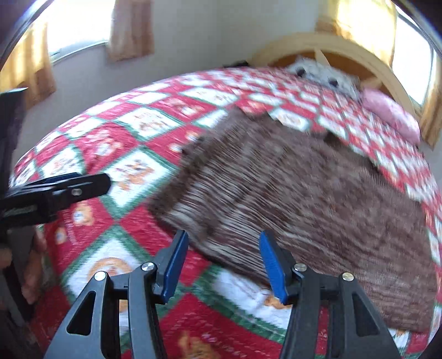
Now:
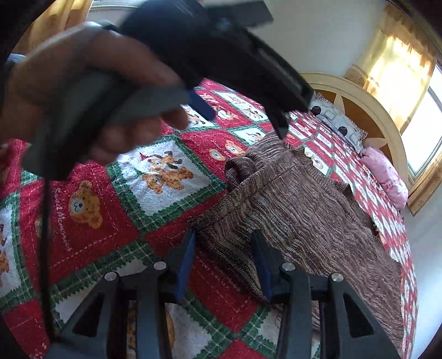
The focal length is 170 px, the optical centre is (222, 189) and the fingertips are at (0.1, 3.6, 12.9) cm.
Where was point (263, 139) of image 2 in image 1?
[223, 118]
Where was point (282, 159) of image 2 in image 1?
[233, 128]
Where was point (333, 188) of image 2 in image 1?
[308, 138]
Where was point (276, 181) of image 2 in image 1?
[224, 149]
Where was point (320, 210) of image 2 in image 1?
[288, 163]
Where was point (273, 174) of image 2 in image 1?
[219, 145]
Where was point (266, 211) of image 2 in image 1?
[212, 178]
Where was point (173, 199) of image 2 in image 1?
[137, 191]
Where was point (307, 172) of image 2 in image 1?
[270, 131]
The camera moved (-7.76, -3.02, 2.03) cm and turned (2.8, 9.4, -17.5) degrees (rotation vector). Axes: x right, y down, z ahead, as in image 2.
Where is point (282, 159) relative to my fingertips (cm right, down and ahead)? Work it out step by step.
Match in image 1: (233, 128)
Lens distortion: small
Without the rotation = (233, 128) rotated by (-2.8, -9.4, 17.5) degrees = (222, 139)
Shift in x = 222 − 282 = -60 px
Pixels from centre = 222 − 222 = 0 px
Depth = (focal length × move right − pixels from centre × move ahead) ÷ shift = (170 × (-7.76) − 0 × 2.03) ÷ (-60) = (-1319.2 − 0) ÷ (-60) = -1319.2 ÷ (-60) = 22.0 cm
Right of the camera ≈ 8.2 cm
Down from the camera ≈ -4.1 cm
From the fingertips = (right, down, depth) − fingertips = (8.2, -4.1, 22.0) − (0.1, 3.6, 12.9) = (8.1, -7.7, 9.1) cm
Would closing now pinch that exact spot? no
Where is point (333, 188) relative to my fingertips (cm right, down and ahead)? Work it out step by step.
Match in image 1: (308, 138)
Lens distortion: too large to triangulate
Estimated depth ≈ 25.2 cm
Right of the camera ≈ 19.5 cm
Down from the camera ≈ -0.3 cm
From the fingertips = (right, down, depth) − fingertips = (19.5, -0.3, 25.2) − (0.1, 3.6, 12.9) = (19.4, -3.9, 12.3) cm
Would closing now pinch that exact spot? no
